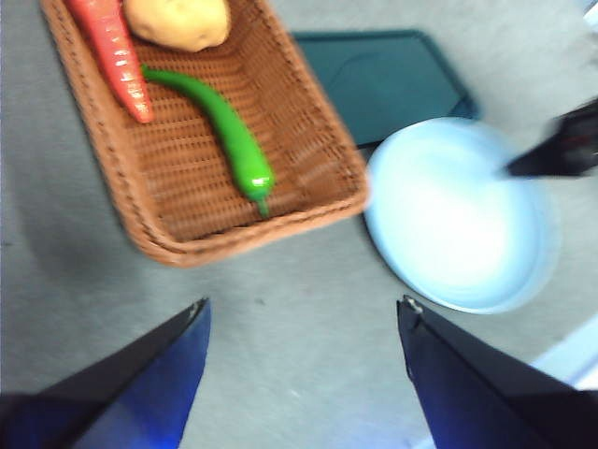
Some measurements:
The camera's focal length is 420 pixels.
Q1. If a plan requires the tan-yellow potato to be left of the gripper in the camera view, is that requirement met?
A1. yes

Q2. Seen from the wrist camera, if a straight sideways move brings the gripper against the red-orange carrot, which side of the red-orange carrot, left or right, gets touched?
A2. right

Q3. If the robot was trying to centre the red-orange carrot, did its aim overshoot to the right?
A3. yes

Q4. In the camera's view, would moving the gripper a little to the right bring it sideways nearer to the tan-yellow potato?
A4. no

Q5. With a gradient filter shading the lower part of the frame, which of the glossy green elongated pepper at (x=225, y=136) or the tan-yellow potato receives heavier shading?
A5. the glossy green elongated pepper

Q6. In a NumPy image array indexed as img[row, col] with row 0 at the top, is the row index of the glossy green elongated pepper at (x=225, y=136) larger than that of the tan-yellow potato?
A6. yes

